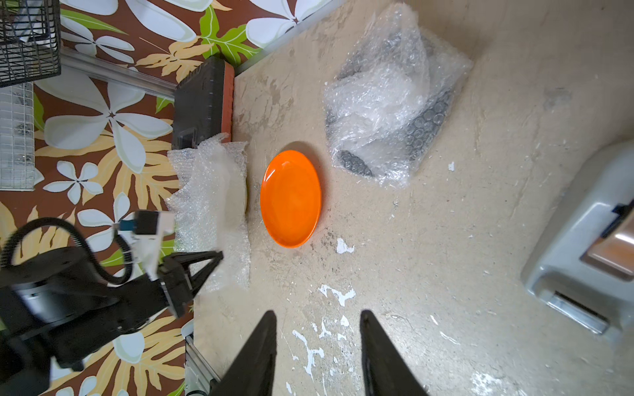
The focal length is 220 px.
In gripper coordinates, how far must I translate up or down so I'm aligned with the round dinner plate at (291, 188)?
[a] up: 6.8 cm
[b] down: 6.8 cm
b
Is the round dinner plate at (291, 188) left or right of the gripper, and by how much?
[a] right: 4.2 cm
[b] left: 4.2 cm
b
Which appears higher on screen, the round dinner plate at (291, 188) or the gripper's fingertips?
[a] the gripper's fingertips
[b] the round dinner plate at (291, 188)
b
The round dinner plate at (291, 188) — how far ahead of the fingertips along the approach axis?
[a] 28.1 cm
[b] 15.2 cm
a
